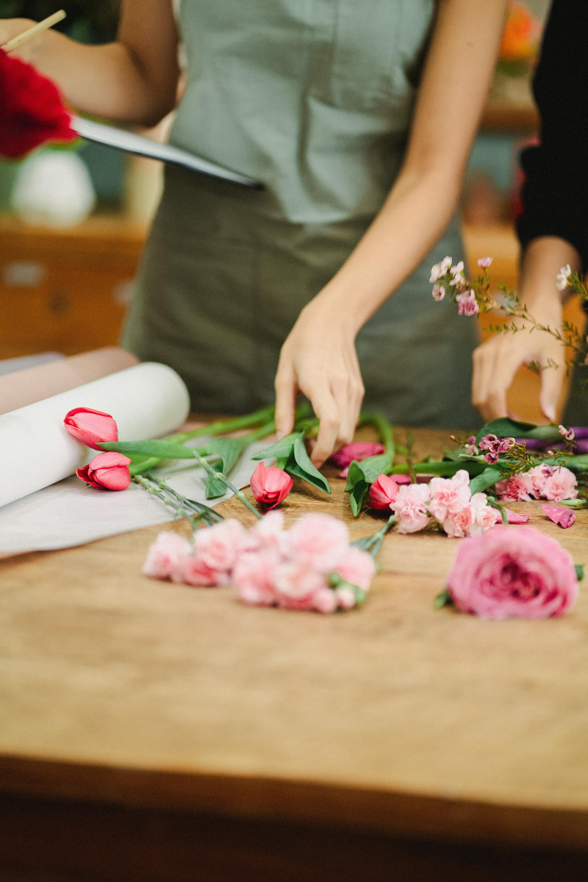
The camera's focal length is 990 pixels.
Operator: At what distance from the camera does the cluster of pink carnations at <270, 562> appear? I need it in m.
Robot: 0.653 m
